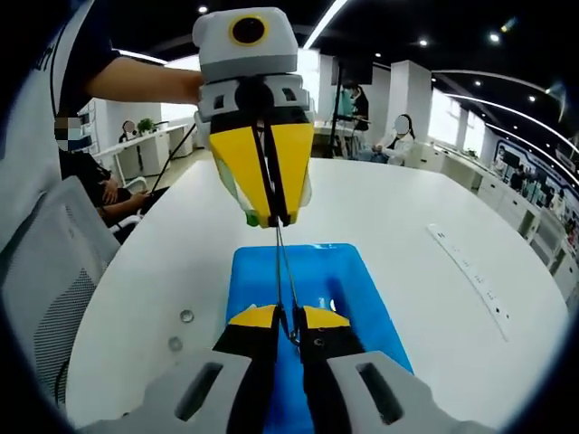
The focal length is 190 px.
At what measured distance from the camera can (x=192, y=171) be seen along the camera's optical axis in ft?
1.746

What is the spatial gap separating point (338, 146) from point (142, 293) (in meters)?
2.301

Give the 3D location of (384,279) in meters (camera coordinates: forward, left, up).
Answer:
(0.216, -0.119, -0.075)

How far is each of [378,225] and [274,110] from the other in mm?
288

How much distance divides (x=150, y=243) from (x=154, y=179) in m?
3.121

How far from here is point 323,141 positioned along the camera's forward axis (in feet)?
8.061

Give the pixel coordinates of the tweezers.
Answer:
(281, 262)

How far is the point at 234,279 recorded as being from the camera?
159 mm

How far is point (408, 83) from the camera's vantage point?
2523mm

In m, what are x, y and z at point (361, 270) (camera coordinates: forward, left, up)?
(0.166, -0.066, -0.046)

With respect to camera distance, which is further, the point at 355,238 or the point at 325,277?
the point at 355,238

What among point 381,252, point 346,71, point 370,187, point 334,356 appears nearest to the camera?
point 334,356

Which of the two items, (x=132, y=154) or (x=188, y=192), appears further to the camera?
(x=132, y=154)

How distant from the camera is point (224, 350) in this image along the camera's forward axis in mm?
60

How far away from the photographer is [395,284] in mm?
209

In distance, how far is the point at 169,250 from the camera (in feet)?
0.785

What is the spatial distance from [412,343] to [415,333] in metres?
0.014

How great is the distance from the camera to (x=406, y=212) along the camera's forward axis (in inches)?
14.47
